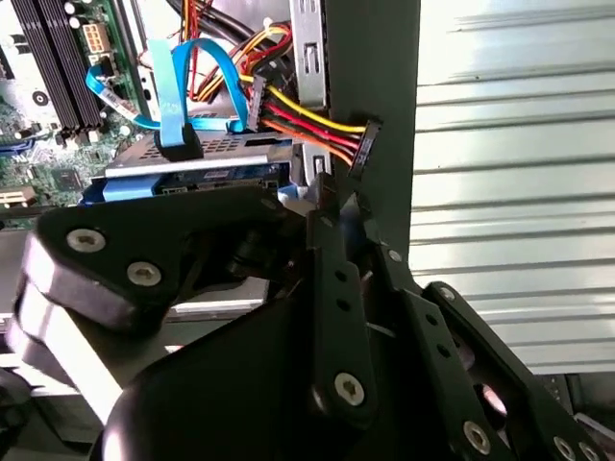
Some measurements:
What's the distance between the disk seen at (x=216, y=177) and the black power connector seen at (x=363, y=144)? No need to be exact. 87 mm.
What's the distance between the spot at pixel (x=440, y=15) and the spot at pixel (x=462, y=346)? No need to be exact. 277 mm.
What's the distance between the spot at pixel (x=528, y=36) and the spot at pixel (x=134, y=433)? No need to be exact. 366 mm.
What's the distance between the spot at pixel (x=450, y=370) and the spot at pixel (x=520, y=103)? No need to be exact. 321 mm.
